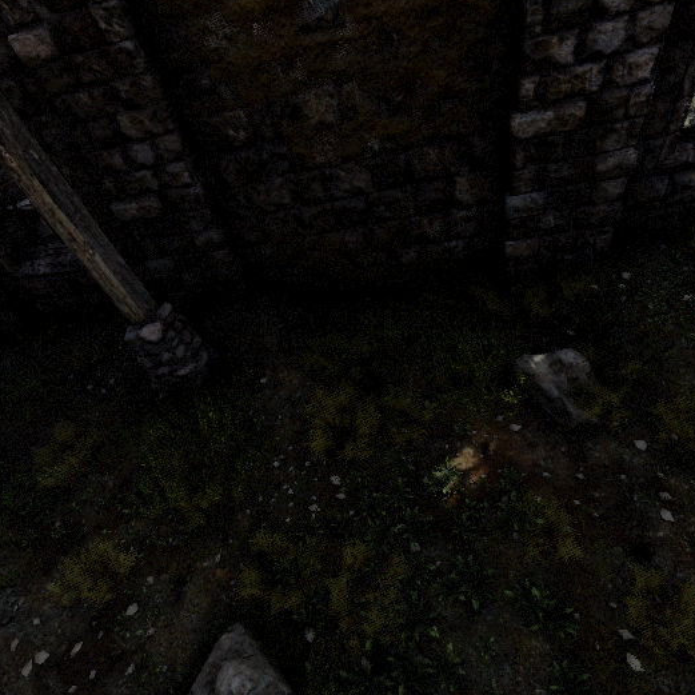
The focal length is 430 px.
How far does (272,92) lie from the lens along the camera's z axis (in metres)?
5.13

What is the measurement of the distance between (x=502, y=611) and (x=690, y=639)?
4.75ft

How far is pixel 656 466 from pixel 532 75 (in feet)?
14.0

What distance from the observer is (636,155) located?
5.21 metres

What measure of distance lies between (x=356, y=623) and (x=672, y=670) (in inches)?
99.8

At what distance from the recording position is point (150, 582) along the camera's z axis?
14.4 ft

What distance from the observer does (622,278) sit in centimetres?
595

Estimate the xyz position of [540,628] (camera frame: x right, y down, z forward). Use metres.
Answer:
(1.66, 2.45, 3.81)

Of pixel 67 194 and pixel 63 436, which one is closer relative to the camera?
pixel 67 194

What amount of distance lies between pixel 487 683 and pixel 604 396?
10.5ft

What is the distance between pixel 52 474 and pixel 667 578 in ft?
22.2

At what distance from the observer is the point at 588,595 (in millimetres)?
3991

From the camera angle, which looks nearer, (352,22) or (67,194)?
(67,194)

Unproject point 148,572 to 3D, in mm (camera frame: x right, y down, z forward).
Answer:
(-2192, 2466, 4466)

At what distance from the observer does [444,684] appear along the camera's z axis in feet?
11.4

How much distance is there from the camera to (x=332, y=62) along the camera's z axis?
4.92 meters

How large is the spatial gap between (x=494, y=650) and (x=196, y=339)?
4.84 metres

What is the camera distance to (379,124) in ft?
17.6

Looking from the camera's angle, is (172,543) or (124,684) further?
(172,543)

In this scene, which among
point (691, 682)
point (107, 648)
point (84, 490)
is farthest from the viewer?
point (84, 490)

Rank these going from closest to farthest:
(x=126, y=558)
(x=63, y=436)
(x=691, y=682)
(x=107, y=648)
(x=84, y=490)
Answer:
(x=691, y=682) → (x=107, y=648) → (x=126, y=558) → (x=84, y=490) → (x=63, y=436)

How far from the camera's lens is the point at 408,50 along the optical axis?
4.81 meters

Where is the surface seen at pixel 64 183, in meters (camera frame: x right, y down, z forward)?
(-2.93, -1.69, 4.21)
